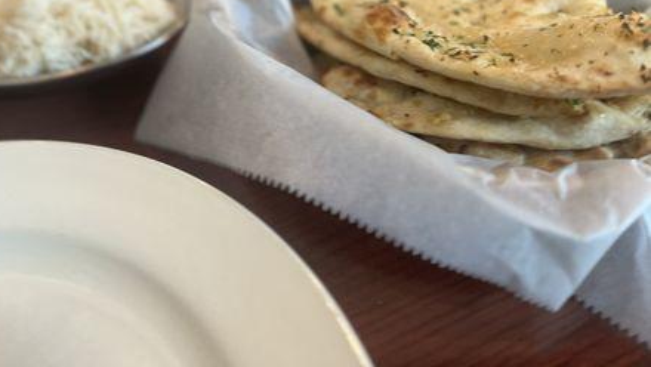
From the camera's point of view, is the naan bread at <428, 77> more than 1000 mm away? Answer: nope
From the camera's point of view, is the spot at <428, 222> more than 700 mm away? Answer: nope
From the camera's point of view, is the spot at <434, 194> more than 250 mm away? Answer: yep
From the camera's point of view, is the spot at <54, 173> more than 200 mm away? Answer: yep
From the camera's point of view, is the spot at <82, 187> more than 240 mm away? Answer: yep
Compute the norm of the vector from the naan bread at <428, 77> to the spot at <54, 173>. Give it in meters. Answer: roughly 0.185 m
